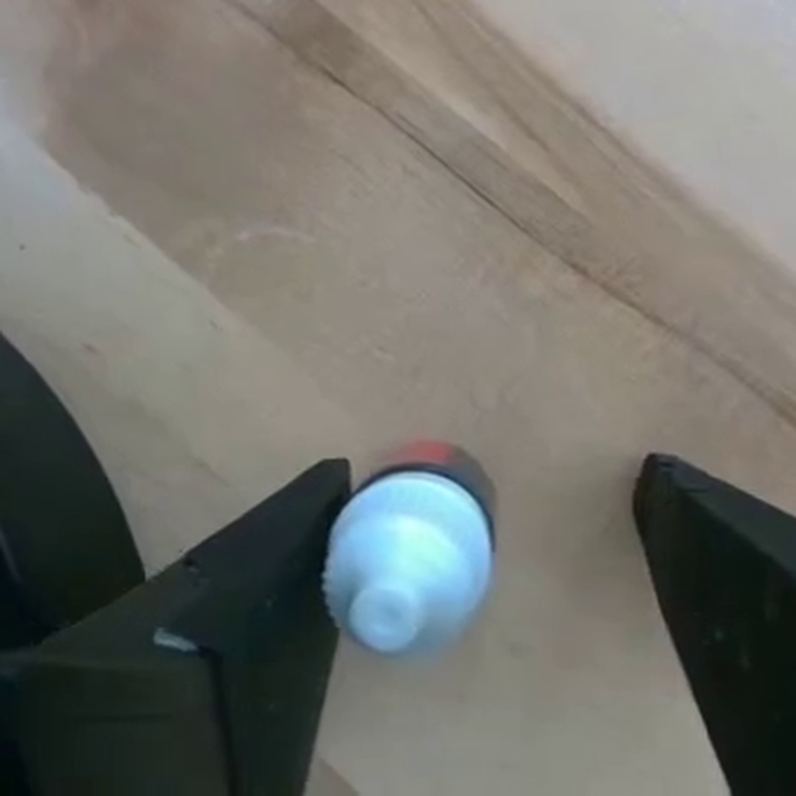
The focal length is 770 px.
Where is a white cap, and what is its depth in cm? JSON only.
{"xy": [410, 549], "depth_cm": 7.3}
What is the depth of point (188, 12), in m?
0.113
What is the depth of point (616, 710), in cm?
11.1
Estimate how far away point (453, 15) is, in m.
0.109
